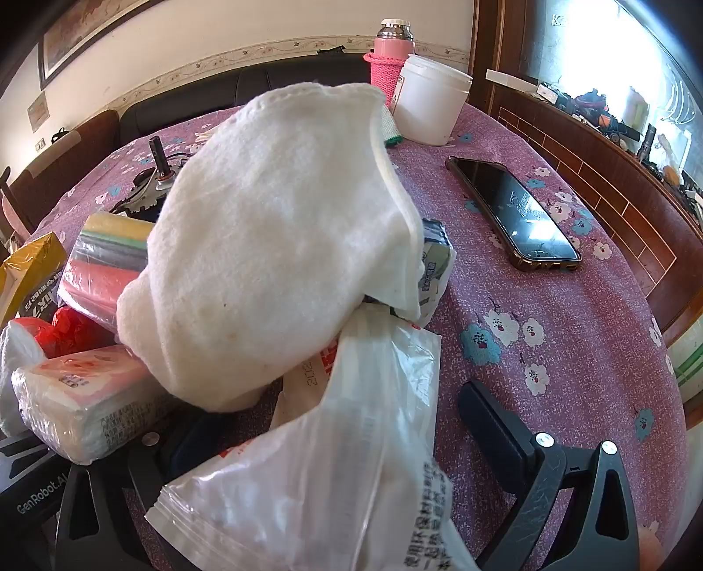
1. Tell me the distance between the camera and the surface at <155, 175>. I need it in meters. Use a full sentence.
The estimated depth of the surface at <155, 175> from the camera is 0.137 metres.
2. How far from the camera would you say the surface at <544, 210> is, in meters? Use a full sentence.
The estimated depth of the surface at <544, 210> from the camera is 0.192 metres.
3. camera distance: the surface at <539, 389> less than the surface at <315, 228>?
No
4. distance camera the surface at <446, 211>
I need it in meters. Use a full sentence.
From the look of it, the surface at <446, 211> is 0.192 metres from the camera.
